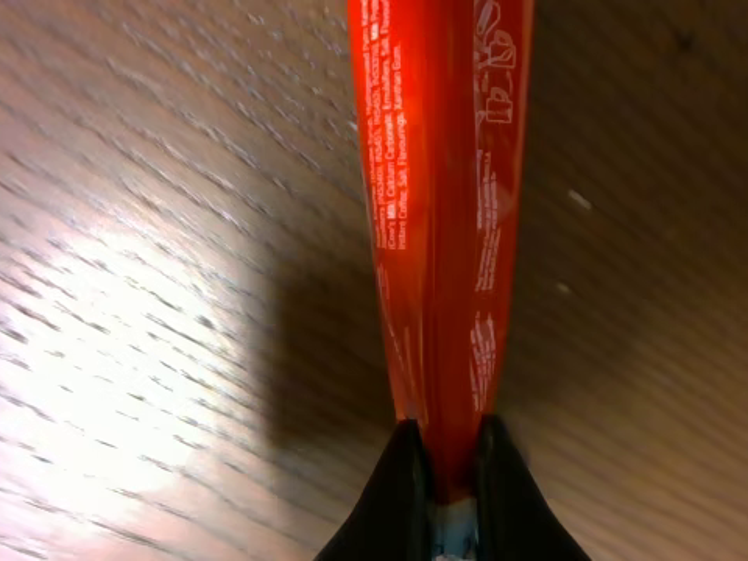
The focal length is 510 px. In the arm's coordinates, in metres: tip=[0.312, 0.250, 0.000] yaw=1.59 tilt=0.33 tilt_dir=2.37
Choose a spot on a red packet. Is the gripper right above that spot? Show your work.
Red packet: at (441, 52)
Where the gripper would land: (441, 464)
Offset right in the picture: about -0.003 m
Offset up in the picture: about 0.070 m
Picture right, in the arm's axes = (cos(yaw), sin(yaw)) = (cos(1.59), sin(1.59)) = (-0.019, 1.000)
Picture up, in the arm's axes = (-sin(yaw), cos(yaw)) = (-1.000, -0.019)
Move = offset right * picture right + offset up * picture up = -0.003 * (-0.019, 1.000) + 0.070 * (-1.000, -0.019) = (-0.070, -0.004) m
Target = tip + move = (0.312, 0.250) + (-0.070, -0.004) = (0.242, 0.246) m
Length of the move = sqrt((-0.070)^2 + (-0.004)^2) = 0.070 m
Lined up (within 0.02 m)? 0.070 >= 0.02, so no
